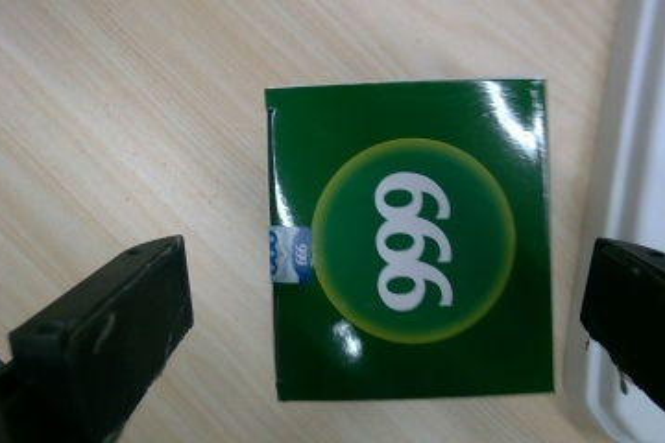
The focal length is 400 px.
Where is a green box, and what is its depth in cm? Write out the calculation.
Pixel: (411, 244)
Edges: (405, 83), (413, 395)
Size in the image = √((413 - 405)² + (395 - 83)²) = 312 px
Physical size ≈ 8.3 cm
Distance from the camera = focal length × physical size / size in the image = 400 × 8.3 / 312 = 10.6 cm
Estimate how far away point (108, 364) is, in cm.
6.1
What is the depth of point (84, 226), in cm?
18.4
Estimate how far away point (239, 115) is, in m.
0.183
